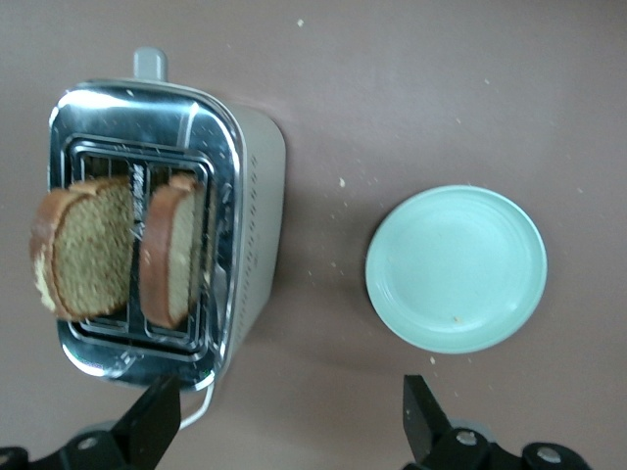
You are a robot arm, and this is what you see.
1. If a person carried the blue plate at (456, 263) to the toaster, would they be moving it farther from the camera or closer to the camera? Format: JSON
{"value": "closer"}
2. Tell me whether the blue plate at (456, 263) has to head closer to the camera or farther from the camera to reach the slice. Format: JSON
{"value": "closer"}
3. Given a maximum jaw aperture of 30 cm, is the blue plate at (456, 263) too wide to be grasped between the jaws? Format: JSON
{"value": false}
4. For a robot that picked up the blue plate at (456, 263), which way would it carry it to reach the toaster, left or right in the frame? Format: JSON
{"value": "left"}
